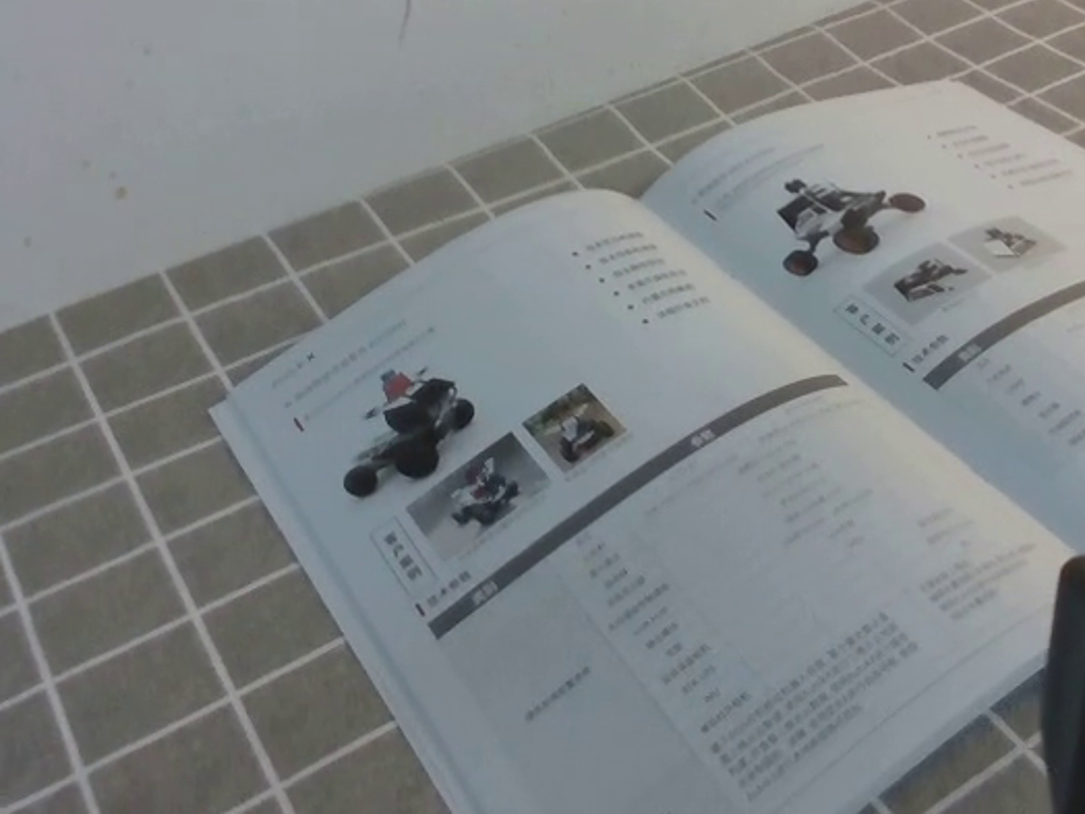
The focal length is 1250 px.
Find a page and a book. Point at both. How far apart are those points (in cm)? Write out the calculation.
Page: pixel (678, 576), depth ~ 42.1 cm
Book: pixel (684, 498), depth ~ 44.3 cm
Offset across the image ~ 2.4 cm
Depth offset = 44.3 - 42.1 = 2.2 cm
Straight-line distance = sqrt(offset across the image**2 + depth offset**2) = sqrt(2.4**2 + 2.2**2) = 3.3 cm
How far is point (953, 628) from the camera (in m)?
0.408
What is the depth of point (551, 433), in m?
0.468
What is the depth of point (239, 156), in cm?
58.1
